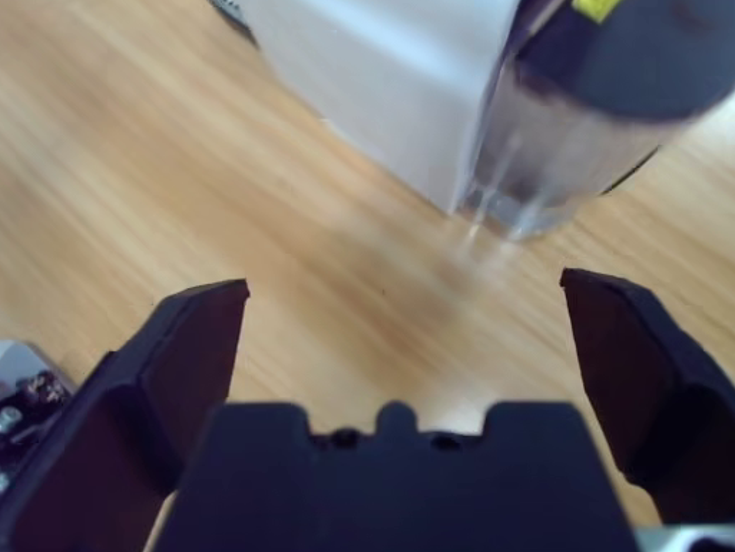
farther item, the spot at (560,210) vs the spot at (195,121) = spot at (195,121)
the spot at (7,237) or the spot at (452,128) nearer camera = spot at (452,128)
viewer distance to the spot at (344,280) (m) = 0.31
